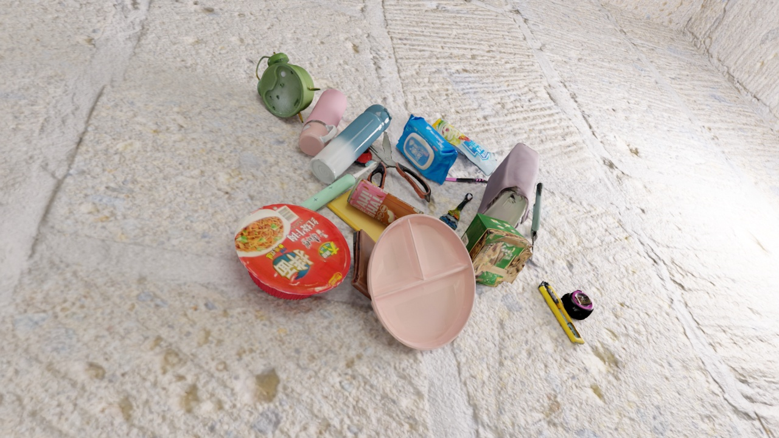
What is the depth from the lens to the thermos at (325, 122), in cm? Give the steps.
Edge pixels: (341, 92), (305, 153)
Physical size across the line of sight ≈ 15.6 cm
Apparent size = √((341 − 305)² + (153 − 92)²) = 71 px
Focal length ≈ 560 px
Distance from the camera = focal length × physical size / apparent size = 560 × 15.6 / 71 = 123.0 cm
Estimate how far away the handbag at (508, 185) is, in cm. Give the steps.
Edge pixels: (525, 144), (499, 219)
Physical size across the line of sight ≈ 17.4 cm
Apparent size = √((525 − 499)² + (219 − 144)²) = 79 px
Distance from the camera = focal length × physical size / apparent size = 560 × 17.4 / 79 = 123.3 cm
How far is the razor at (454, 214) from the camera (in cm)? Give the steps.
Edge pixels: (470, 193), (446, 224)
Physical size across the line of sight ≈ 8.7 cm
Apparent size = √((470 − 446)² + (224 − 193)²) = 39 px
Distance from the camera = focal length × physical size / apparent size = 560 × 8.7 / 39 = 124.9 cm
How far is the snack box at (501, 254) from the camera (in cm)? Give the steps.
Edge pixels: (463, 233), (520, 271)
Physical size across the line of sight ≈ 13.6 cm
Apparent size = √((520 − 463)² + (271 − 233)²) = 69 px
Distance from the camera = focal length × physical size / apparent size = 560 × 13.6 / 69 = 110.4 cm
